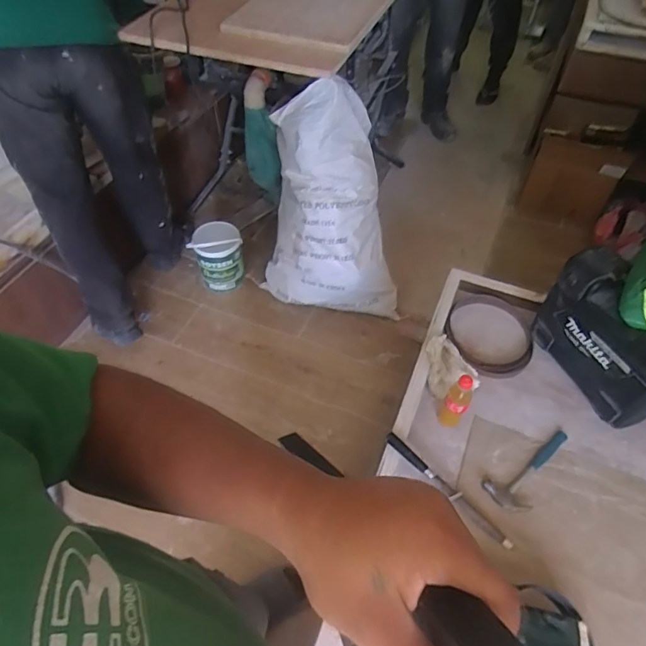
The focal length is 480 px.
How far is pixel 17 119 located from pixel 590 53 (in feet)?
5.475

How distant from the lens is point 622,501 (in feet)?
3.370

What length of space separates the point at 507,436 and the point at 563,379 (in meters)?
0.216

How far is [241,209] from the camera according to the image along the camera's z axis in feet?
6.873

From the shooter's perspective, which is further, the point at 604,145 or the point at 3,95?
the point at 604,145

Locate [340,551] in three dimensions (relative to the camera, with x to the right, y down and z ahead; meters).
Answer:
(0.009, 0.113, 0.238)

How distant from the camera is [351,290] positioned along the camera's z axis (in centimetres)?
167.2

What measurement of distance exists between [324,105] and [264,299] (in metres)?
0.708

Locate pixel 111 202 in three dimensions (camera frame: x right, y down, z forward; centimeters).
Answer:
(-73.0, -41.6, 166.7)

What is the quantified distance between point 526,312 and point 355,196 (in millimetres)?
617

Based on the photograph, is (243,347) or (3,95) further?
(243,347)

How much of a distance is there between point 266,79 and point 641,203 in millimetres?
1453

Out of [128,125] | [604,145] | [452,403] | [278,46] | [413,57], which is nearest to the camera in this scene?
[452,403]

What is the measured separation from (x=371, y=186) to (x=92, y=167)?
928 mm

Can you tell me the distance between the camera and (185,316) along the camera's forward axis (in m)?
1.728

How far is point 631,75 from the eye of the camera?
4.997 ft

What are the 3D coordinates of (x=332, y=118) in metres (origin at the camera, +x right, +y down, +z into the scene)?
(0.028, -0.586, 1.382)

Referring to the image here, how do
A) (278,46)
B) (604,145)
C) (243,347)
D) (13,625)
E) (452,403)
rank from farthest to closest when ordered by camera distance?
(604,145) > (243,347) > (278,46) > (452,403) > (13,625)

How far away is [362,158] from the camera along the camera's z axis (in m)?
1.490

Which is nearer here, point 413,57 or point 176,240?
point 176,240

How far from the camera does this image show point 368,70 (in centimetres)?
162.1

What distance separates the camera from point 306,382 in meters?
1.667

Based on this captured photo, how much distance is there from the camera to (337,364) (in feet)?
5.418
